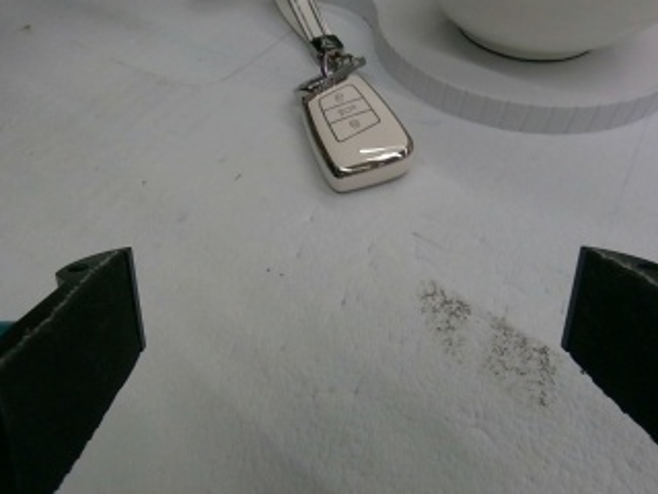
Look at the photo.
For a two-finger grasp, how wide is the key fob at [360, 138]? [cm] Round it. Tell me briefly.
4 cm or so.
